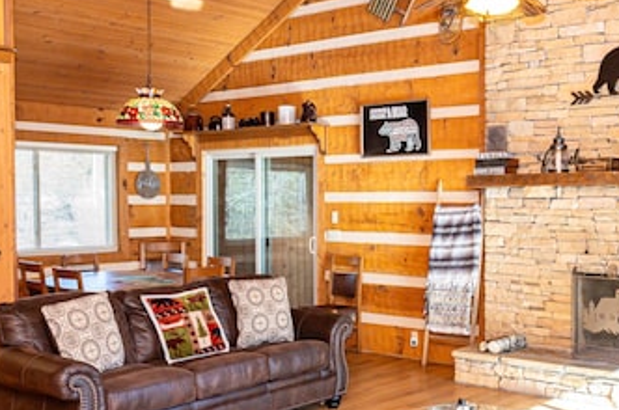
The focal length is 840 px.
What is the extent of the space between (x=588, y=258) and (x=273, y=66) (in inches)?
170

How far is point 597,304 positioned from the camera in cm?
626

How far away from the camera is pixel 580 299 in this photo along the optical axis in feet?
20.9

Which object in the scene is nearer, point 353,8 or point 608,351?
point 608,351

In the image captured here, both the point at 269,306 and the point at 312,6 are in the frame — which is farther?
the point at 312,6

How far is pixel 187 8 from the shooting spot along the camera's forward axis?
28.2ft

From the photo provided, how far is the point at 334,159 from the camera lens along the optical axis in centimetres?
860

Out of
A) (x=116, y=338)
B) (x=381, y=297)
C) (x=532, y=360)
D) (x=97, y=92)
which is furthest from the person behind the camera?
(x=97, y=92)

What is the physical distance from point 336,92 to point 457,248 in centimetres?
225

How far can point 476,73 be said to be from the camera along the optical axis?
740cm

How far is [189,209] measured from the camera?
10239 mm

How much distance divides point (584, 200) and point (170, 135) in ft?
18.0

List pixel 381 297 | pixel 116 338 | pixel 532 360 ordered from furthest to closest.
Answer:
pixel 381 297, pixel 532 360, pixel 116 338

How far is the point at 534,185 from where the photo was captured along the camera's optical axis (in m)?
6.64

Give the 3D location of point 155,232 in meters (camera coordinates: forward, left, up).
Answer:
(10.33, 1.82, -0.34)

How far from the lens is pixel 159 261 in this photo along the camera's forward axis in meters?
10.1

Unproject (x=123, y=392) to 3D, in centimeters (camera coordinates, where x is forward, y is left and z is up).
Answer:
(471, 102, -104)

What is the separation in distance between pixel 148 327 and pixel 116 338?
0.32 metres

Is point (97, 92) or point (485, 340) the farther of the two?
point (97, 92)

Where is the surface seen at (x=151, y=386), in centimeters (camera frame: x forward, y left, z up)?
(483, 89, -104)

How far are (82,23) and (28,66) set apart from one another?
0.83 metres

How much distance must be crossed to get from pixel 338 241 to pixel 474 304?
1.83m

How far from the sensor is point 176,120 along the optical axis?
755 cm
